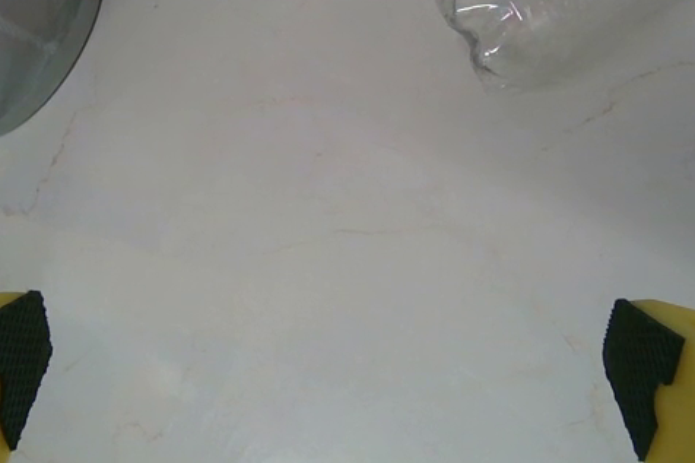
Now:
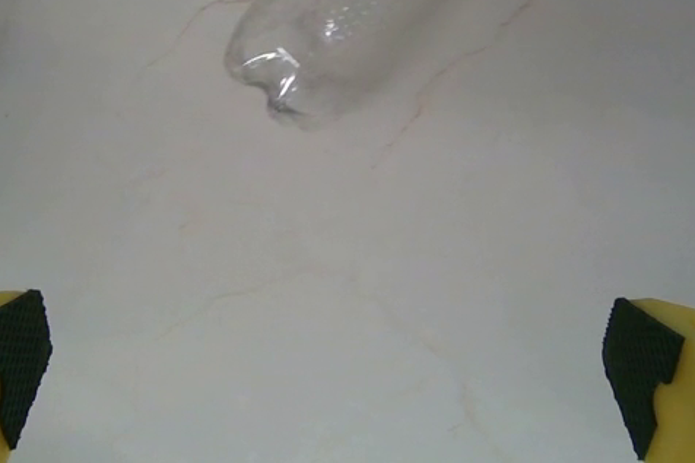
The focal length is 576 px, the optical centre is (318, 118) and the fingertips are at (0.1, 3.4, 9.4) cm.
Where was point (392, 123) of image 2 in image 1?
[577, 111]
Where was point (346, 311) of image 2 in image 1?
[475, 278]
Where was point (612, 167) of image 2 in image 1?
out of view
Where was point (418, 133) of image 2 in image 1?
[602, 127]
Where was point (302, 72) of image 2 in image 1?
[515, 33]
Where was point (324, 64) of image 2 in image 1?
[542, 32]
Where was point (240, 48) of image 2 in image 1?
out of view
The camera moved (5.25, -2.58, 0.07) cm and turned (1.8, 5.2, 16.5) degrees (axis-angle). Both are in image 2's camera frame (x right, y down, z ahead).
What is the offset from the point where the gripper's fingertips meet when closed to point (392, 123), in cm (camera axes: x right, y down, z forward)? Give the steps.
Match in image 1: (577, 111)
Lens distortion: small
With the camera's turn undone = (577, 111) rotated by (-1.8, -5.2, -16.5) degrees = (507, 65)
Disparity in x = 507 - 392 = 115 px
Pixels from centre = 507 - 318 = 189 px
Depth = (focal length * move right - pixels from centre * move ahead) / disparity = (576 * 5.25 - 189 * 0.07) / 115 = (3024 - 13.23) / 115 = 3010.77 / 115 = 26.2 cm
Right of the camera = (x - centre x) * depth / focal length = (392 - 318) * 26.2 / 576 = 3.4 cm
Down from the camera = (y - centre y) * depth / focal length = (123 - 118) * 26.2 / 576 = 0.2 cm
From the fingertips = (right, down, depth) - fingertips = (3.4, 0.2, 26.2) - (0.1, 3.4, 9.4) = (3.3, -3.2, 16.8) cm
Would the fingertips close on that exact spot? no
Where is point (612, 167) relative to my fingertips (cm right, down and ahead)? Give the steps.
Match in image 1: out of view, so can't triangulate
Estimated depth ~ 20.7 cm
Right of the camera = (x - centre x) * depth / focal length = (612 - 318) * 20.7 / 576 = 10.6 cm
Down from the camera = (y - centre y) * depth / focal length = (167 - 118) * 20.7 / 576 = 1.8 cm
From the fingertips = (right, down, depth) - fingertips = (10.6, 1.8, 20.7) - (0.1, 3.4, 9.4) = (10.5, -1.6, 11.3) cm
Would the fingertips close on that exact spot? no
